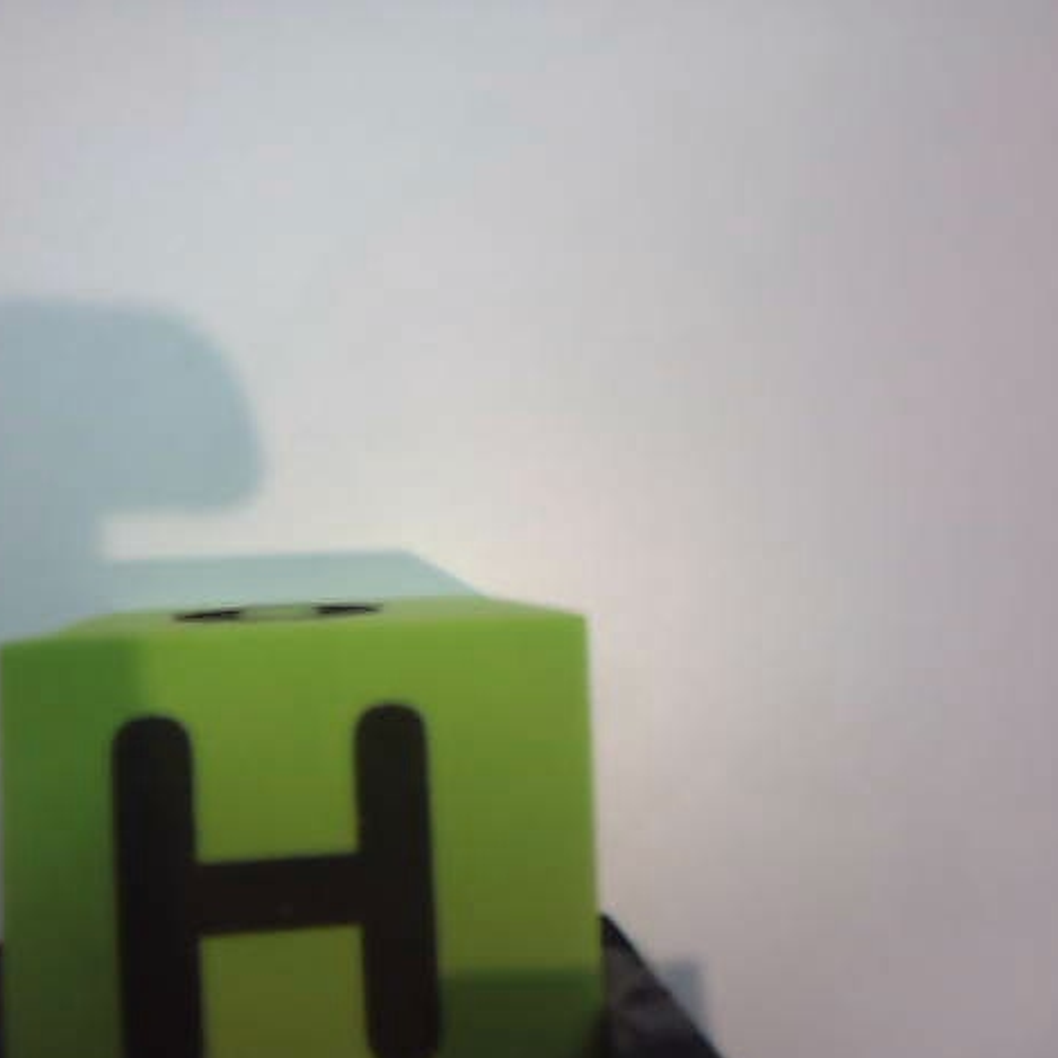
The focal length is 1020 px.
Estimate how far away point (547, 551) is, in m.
0.140
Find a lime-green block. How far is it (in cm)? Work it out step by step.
Location: (296, 840)
Endpoints: (2, 849), (593, 838)
Span in pixels = √((593 - 2)² + (849 - 838)²) = 591 px
Physical span ≈ 4.6 cm
Depth = focal length × physical span / span in pixels = 1020 × 4.6 / 591 = 7.9 cm
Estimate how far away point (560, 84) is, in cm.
14.1
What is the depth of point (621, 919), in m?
0.140
